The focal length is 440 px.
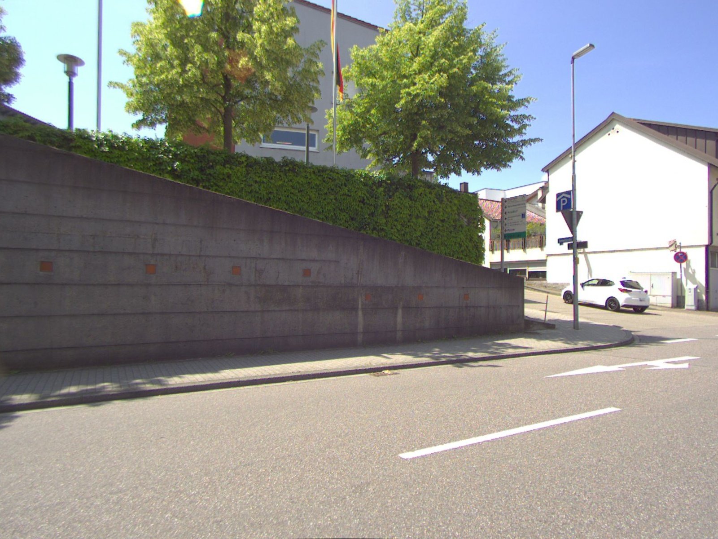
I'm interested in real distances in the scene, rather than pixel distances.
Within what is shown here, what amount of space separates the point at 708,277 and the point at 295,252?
24681 mm

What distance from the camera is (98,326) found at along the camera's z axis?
7.18 metres

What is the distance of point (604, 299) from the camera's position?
20302 millimetres

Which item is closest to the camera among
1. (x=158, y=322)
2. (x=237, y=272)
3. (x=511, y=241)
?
(x=158, y=322)

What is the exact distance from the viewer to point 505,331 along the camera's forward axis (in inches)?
458

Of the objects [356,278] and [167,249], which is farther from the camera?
[356,278]

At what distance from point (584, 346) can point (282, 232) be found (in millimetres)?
7529

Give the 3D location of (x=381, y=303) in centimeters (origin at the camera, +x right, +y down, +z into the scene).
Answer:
(50, 76, 1012)

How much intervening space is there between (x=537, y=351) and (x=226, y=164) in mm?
8317

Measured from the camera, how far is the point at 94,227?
282 inches

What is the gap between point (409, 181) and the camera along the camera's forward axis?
43.5 feet

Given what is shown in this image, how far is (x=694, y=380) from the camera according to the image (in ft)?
21.2

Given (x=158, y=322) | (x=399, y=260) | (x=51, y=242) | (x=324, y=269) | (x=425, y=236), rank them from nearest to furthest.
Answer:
(x=51, y=242), (x=158, y=322), (x=324, y=269), (x=399, y=260), (x=425, y=236)

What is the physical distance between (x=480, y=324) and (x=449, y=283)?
4.96ft

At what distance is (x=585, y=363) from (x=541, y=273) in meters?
27.4

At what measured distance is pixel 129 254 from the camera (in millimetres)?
7401

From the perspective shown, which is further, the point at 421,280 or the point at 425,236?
the point at 425,236

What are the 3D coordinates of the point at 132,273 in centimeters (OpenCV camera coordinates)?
(-386, 7, 743)

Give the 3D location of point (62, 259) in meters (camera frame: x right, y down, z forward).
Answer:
(-4.75, -0.15, 6.95)

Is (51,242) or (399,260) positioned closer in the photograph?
(51,242)

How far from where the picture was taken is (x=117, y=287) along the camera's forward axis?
289 inches

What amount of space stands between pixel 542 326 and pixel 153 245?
34.5 ft

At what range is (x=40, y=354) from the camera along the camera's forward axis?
6737 millimetres
